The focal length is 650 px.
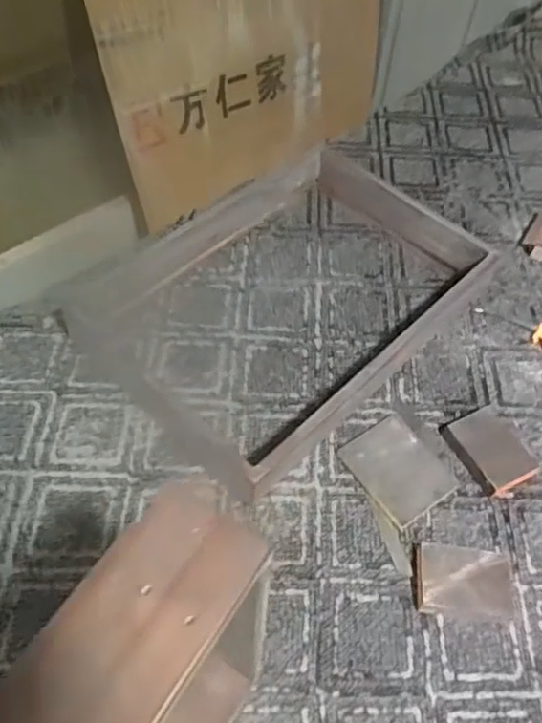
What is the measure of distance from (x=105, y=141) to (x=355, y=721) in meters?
1.723

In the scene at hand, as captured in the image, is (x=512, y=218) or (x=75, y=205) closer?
(x=512, y=218)

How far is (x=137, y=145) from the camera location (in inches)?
62.25

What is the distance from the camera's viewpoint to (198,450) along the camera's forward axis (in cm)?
78.5

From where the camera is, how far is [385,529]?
75.9 cm

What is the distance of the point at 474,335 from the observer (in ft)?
3.086

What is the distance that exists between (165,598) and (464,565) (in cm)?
45.1

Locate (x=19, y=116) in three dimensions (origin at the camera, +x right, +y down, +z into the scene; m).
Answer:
(-0.689, -0.674, 1.781)

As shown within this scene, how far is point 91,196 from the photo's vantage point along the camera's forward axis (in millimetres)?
2054

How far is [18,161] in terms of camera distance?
191.9 centimetres

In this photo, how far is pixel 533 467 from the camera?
0.797m

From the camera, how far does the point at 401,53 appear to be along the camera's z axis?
1.912 meters

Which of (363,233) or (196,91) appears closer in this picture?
(363,233)

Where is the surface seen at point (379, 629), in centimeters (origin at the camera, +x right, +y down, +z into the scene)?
(11.5, 28.7, 69.8)

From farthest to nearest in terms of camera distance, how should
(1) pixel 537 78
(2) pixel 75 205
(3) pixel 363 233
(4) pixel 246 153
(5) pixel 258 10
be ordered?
(2) pixel 75 205 > (4) pixel 246 153 > (5) pixel 258 10 > (1) pixel 537 78 > (3) pixel 363 233

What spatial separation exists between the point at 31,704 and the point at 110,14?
1436 mm

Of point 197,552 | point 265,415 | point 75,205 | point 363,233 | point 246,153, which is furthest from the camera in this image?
point 75,205

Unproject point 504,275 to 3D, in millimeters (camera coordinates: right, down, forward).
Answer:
(363, -134, 1010)

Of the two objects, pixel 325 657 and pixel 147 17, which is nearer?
pixel 325 657

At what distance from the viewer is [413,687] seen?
665mm

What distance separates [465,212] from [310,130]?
0.944 metres

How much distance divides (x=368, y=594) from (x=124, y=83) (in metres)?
1.271

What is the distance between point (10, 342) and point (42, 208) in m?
1.323
